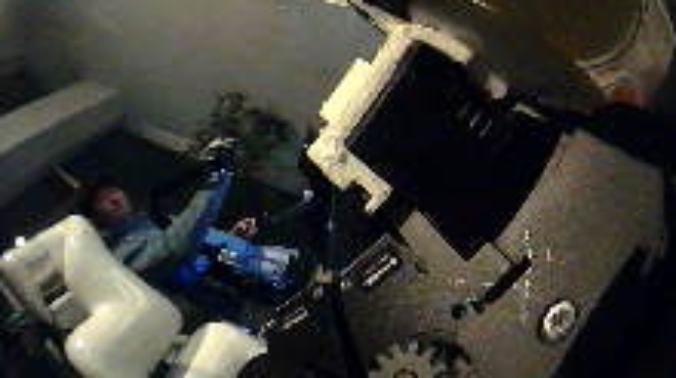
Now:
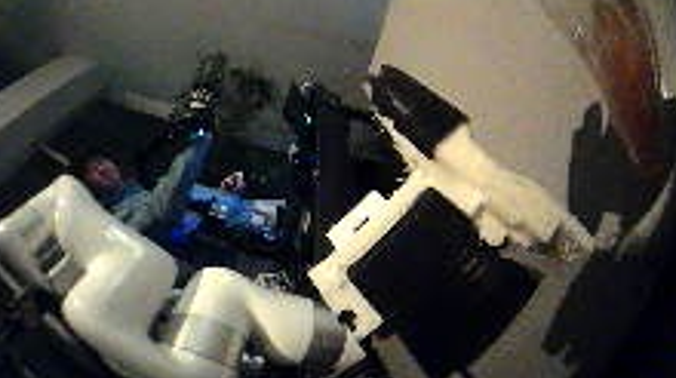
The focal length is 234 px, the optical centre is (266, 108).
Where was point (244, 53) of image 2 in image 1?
[262, 94]
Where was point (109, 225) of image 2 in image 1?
[116, 271]
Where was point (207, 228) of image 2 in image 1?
[215, 273]
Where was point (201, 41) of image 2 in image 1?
[220, 78]
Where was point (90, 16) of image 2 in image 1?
[114, 47]
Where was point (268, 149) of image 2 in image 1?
[283, 191]
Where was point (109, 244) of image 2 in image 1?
[115, 289]
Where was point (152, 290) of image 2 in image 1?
[155, 338]
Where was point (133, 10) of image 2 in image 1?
[156, 45]
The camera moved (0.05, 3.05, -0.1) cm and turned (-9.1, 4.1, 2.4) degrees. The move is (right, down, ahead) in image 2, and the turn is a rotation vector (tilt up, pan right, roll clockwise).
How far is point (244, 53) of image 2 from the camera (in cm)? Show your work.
Same point in image 1: (262, 94)
Lens distortion: small
With the camera's turn undone = (262, 94) rotated by (9.1, -4.1, -2.4) degrees = (243, 56)
Disparity in y = 56 - 53 = 3 px, too small to triangulate
Depth by eye: about 209.8 cm
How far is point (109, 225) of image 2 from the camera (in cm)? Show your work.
Same point in image 1: (116, 271)
Lens distortion: too large to triangulate
Depth by eye: about 24.5 cm
